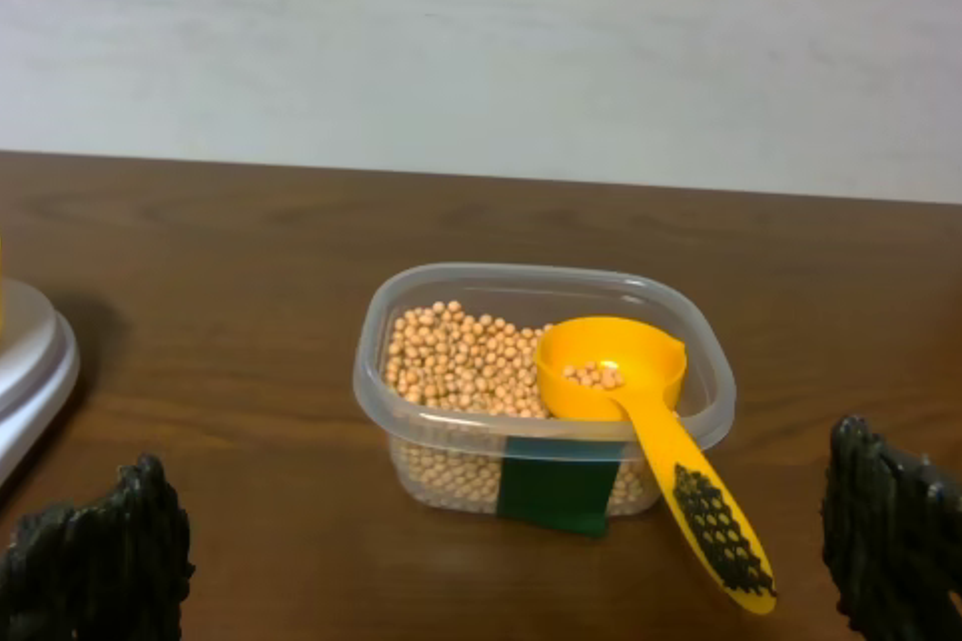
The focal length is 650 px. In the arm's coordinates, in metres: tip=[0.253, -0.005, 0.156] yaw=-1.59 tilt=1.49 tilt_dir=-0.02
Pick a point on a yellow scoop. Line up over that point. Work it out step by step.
Yellow scoop: at (615, 342)
Spot straight below the gripper: below the picture
Offset right in the picture ~ 0.069 m
Offset up in the picture ~ 0.188 m
Picture right, in the arm's axes = (cos(yaw), sin(yaw)) = (cos(-1.59), sin(-1.59)) = (-0.019, -1.000)
Picture up, in the arm's axes = (-sin(yaw), cos(yaw)) = (1.000, -0.019)
Move = offset right * picture right + offset up * picture up = 0.069 * (-0.019, -1.000) + 0.188 * (1.000, -0.019) = (0.187, -0.073) m
New position = tip + move = (0.253, -0.005) + (0.187, -0.073) = (0.440, -0.078) m
Distance to move = sqrt(0.187**2 + (-0.073)**2) = 0.201 m
Lined up before the move (within 0.02 m)? 0.201 >= 0.02, so no
